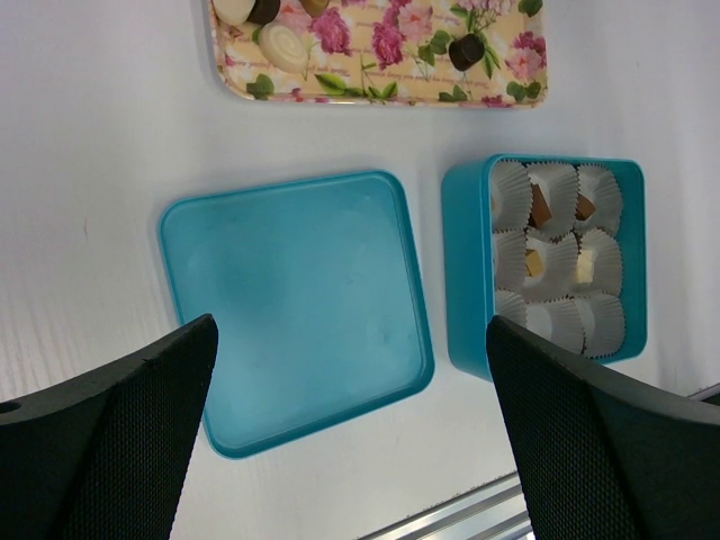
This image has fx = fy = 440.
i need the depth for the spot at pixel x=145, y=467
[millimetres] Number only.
99

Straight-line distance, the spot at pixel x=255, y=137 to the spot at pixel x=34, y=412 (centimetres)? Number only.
27.2

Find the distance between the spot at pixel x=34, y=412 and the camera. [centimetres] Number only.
7.2

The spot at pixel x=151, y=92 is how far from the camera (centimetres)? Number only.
28.7

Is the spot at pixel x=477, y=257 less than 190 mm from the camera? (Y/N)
N.

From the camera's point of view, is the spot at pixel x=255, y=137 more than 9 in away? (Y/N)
Y.

